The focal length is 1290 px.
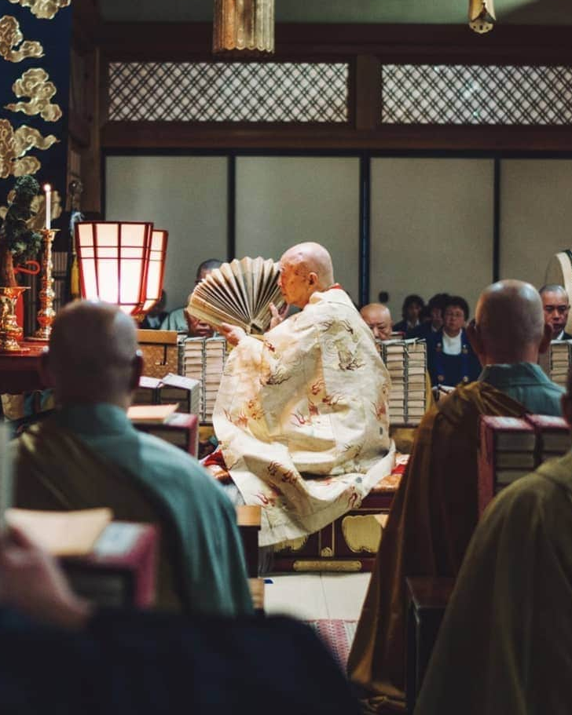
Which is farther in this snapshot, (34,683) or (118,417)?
(118,417)

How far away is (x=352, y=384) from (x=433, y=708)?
2.91m

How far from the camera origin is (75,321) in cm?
210

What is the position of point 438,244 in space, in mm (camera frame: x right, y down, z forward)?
(1126, -838, 9547)

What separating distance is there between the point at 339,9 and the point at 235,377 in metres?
5.08

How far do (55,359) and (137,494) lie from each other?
11.6 inches

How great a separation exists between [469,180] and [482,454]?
683 centimetres

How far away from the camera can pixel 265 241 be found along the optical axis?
9.53m

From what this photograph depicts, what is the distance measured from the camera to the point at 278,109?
9363mm

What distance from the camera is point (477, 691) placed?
2.31 metres

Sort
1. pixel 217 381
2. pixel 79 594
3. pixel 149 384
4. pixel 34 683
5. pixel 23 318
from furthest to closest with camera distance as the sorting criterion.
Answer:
pixel 23 318 → pixel 217 381 → pixel 149 384 → pixel 79 594 → pixel 34 683

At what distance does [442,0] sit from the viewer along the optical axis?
956 centimetres

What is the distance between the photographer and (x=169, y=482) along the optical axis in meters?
1.99

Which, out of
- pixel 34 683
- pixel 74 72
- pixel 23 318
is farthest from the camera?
pixel 74 72

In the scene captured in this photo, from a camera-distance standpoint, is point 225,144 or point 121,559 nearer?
point 121,559

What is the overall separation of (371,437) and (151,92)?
493 centimetres

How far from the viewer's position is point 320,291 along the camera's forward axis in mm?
5325

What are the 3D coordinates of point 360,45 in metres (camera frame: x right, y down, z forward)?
(0.54, -2.28, 9.39)

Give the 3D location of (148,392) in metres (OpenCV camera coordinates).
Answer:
(-0.38, 0.10, 3.62)

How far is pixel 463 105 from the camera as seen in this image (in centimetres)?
942

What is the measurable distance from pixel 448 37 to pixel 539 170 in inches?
46.9

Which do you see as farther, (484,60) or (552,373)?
(484,60)

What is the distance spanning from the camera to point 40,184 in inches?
232
